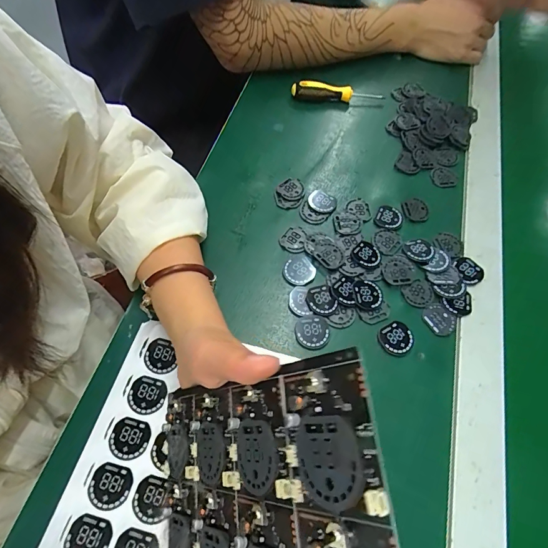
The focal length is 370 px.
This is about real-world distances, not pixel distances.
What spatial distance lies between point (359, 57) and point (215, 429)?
20.64 inches

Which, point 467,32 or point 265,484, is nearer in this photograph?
point 265,484

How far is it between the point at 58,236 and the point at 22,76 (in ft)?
0.33

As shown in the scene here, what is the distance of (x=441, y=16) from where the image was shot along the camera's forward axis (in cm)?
48.8

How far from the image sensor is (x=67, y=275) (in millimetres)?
284

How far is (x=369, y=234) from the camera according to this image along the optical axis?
0.39 meters

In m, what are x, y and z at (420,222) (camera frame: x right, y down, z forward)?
(0.160, -0.056, 0.403)

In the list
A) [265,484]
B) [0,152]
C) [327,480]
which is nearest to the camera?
[327,480]

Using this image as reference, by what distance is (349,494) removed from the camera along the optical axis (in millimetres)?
124

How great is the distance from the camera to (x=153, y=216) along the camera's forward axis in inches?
11.84

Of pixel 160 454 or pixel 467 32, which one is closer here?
pixel 160 454

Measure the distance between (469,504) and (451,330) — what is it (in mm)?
140

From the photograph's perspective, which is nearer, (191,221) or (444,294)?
(191,221)

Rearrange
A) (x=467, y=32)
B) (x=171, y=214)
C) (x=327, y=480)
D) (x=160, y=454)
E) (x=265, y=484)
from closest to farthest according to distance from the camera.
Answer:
(x=327, y=480) → (x=265, y=484) → (x=160, y=454) → (x=171, y=214) → (x=467, y=32)

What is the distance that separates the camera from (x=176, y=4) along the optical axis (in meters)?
0.44

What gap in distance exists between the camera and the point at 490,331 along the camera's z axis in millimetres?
345

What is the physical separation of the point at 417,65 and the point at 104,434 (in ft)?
1.95

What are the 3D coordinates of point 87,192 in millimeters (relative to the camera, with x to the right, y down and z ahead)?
(-148, -65, 293)

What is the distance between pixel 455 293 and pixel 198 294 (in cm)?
24.6

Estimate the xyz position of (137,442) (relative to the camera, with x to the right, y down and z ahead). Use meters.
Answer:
(-0.105, 0.129, 0.282)

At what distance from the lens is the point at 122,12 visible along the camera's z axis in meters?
0.46

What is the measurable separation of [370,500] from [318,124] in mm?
437

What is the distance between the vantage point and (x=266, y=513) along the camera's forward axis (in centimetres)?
15.9
